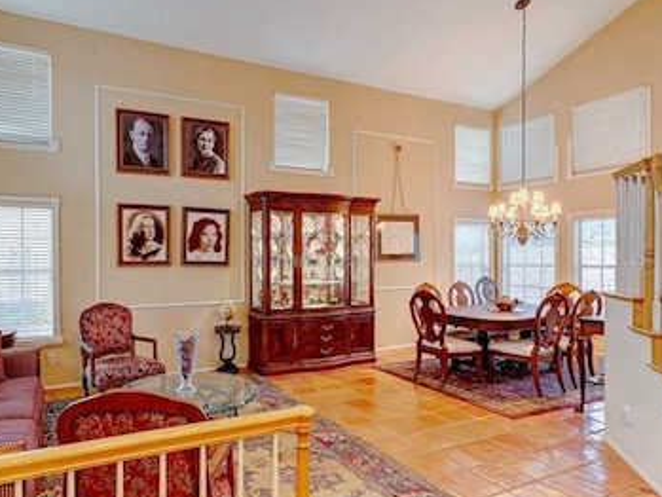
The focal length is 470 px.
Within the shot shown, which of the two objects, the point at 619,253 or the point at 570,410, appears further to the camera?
the point at 570,410

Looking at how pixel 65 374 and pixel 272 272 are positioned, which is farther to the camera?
pixel 272 272

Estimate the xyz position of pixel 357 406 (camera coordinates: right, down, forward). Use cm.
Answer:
(20, 149, 444)

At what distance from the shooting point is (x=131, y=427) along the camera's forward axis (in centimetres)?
152

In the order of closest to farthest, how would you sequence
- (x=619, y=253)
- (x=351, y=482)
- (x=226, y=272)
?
(x=351, y=482), (x=619, y=253), (x=226, y=272)

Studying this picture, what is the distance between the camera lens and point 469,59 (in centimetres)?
668

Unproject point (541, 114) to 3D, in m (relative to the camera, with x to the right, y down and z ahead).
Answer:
(2.94, -1.92, 7.42)

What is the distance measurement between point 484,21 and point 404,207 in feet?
8.18

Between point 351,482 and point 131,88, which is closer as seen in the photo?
point 351,482

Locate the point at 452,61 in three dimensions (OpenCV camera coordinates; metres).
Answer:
(1.51, -2.46, 6.61)

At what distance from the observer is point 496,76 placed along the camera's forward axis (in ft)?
23.7

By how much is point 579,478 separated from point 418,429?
3.67ft

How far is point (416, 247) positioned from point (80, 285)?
15.3 feet

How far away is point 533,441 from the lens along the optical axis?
150 inches

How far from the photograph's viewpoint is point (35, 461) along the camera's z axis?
1.04 metres

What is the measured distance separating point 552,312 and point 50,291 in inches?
197

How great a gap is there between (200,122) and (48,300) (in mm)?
2621

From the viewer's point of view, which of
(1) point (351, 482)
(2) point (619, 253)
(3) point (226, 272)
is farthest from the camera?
(3) point (226, 272)

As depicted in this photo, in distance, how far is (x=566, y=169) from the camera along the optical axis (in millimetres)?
7075

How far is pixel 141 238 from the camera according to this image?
4975 mm

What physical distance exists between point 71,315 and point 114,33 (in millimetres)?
3085

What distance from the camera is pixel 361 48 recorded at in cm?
590

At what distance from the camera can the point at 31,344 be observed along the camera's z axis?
4.29m
